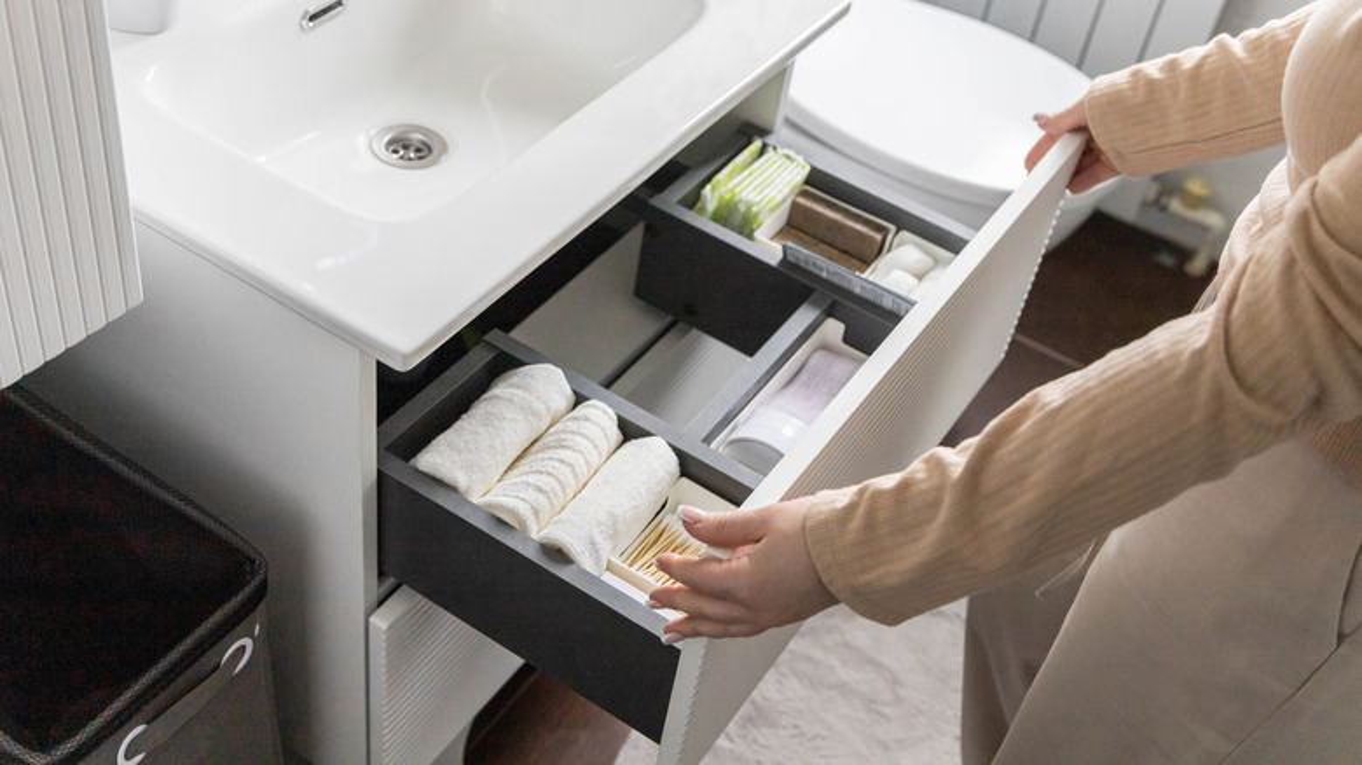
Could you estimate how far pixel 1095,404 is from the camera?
1.30m
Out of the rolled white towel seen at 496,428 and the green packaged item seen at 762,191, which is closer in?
the rolled white towel
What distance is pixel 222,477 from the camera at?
1.68m
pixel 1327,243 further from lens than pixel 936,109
nope
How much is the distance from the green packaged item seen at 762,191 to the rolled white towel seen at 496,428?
0.41m
